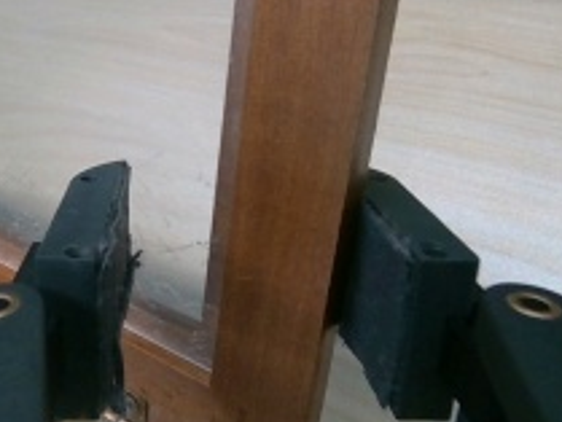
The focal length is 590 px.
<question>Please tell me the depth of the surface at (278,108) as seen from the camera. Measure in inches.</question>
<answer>3.0 in</answer>
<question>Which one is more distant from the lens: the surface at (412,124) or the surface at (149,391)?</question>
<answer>the surface at (412,124)</answer>
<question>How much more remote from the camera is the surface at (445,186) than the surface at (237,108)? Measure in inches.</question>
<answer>4.3 in</answer>
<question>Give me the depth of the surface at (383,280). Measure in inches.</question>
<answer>3.1 in</answer>
